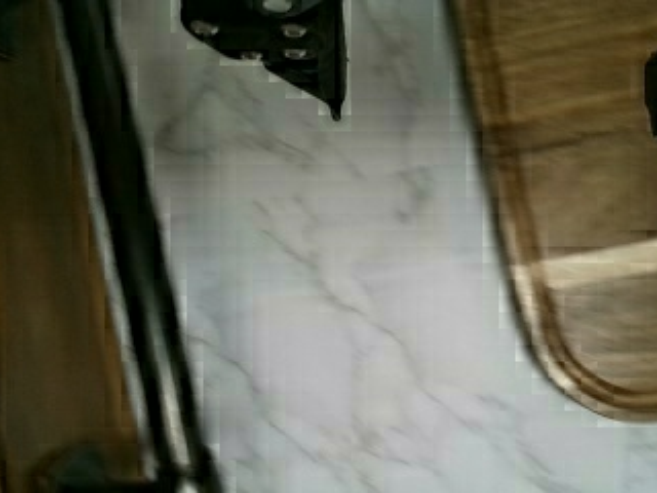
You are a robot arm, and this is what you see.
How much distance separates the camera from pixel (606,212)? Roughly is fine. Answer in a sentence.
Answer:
Its depth is about 32 cm.
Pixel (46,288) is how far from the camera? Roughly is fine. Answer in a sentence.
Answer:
That's 29 cm.
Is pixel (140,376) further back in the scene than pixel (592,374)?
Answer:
No
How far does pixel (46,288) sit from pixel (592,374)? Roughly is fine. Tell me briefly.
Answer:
Approximately 27 cm.
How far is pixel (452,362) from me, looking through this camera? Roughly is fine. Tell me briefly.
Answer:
Roughly 34 cm from the viewpoint.
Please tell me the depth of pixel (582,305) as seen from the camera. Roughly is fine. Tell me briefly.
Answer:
Close to 32 cm.
